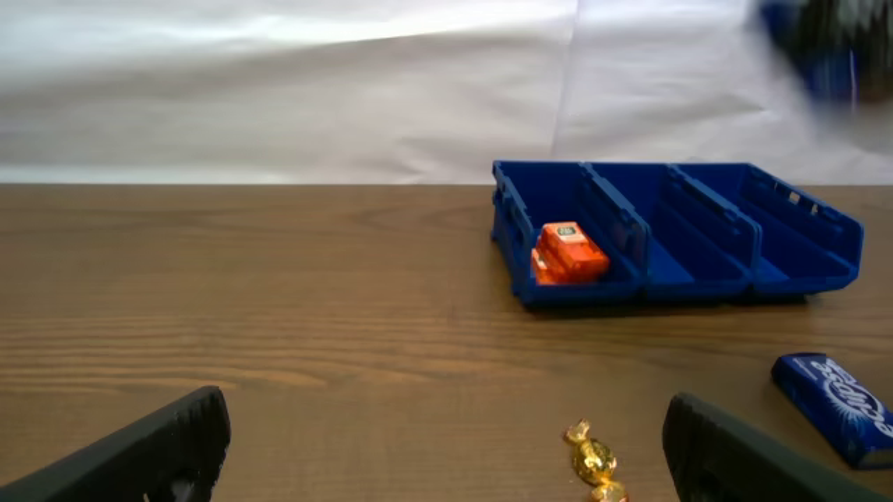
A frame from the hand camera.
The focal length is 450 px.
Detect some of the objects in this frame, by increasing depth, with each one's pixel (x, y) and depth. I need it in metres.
gold wrapped candy: [593, 462], 0.261 m
blue rectangular packet: [856, 423], 0.272 m
orange small box: [571, 257], 0.387 m
blue plastic bin: [808, 246], 0.414 m
blue plastic bin: [699, 246], 0.430 m
blue plastic bin: [528, 195], 0.487 m

